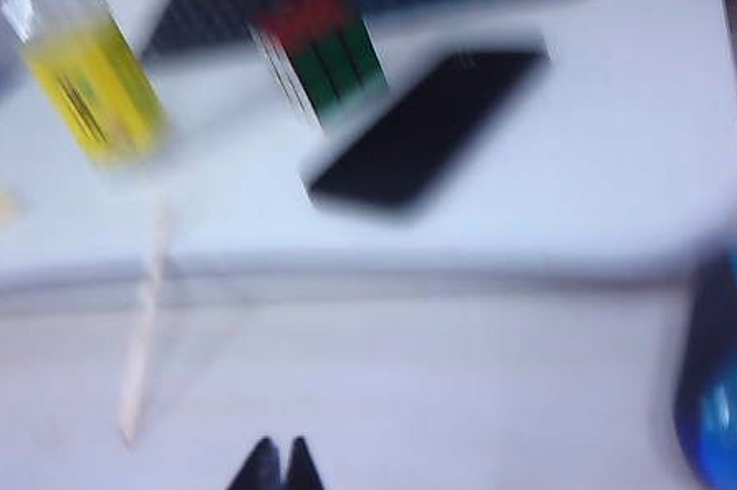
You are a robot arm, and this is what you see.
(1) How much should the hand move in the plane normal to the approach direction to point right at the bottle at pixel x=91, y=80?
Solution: left: 16.1 centimetres / down: 7.5 centimetres
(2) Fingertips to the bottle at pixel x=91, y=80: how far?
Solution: 42.3 centimetres
